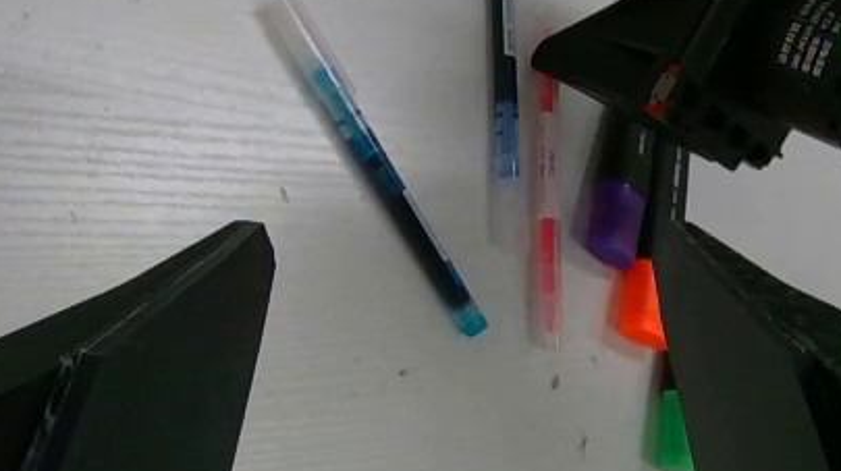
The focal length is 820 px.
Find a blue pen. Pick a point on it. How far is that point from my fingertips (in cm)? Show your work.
Where the fingertips would meet: pixel (459, 237), depth ≈ 14.9 cm
Blue pen: pixel (285, 13), depth ≈ 29.1 cm
Forward = object depth - fingertip depth = 29.1 - 14.9 = 14.2 cm
Right of the fingertips ≈ -6.8 cm
Down from the fingertips ≈ -6.5 cm
Total distance = √(forward² + right² + down²) = √(14.2² + (-6.8)² + (-6.5)²) = 17.0 cm
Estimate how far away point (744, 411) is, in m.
0.098
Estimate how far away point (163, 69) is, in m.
0.256
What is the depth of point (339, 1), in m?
0.308
